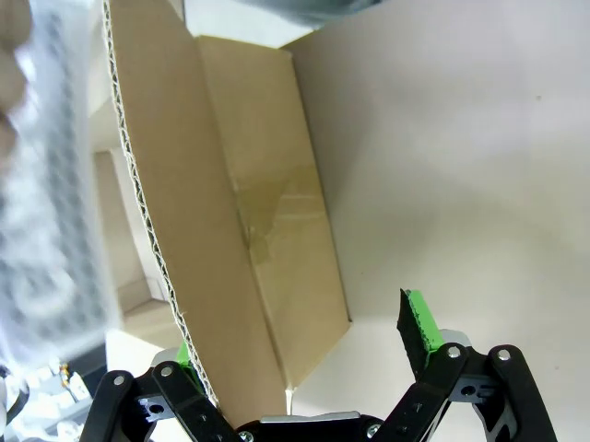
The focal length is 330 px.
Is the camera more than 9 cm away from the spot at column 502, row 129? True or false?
True.
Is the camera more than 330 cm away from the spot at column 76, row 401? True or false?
False.
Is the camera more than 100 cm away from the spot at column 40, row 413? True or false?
True.
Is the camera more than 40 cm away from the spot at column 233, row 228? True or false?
False.
